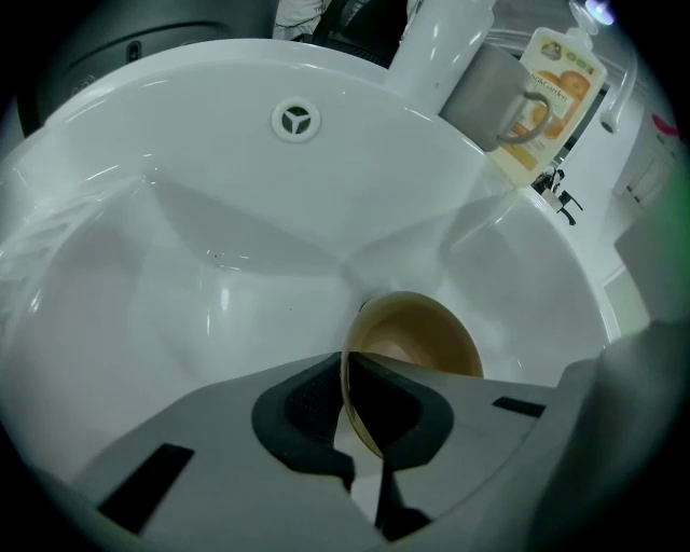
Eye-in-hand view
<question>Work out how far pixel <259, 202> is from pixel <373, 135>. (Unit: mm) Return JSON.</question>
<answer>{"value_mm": 88}</answer>
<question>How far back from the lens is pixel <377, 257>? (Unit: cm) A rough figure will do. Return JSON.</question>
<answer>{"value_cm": 16}</answer>
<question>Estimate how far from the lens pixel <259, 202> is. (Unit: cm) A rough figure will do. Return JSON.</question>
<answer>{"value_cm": 10}</answer>
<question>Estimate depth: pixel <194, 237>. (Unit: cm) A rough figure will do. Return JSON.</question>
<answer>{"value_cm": 9}</answer>
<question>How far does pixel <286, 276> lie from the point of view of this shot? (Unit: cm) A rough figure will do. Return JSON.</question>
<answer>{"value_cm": 13}</answer>
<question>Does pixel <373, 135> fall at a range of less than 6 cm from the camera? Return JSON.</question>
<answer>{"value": false}</answer>
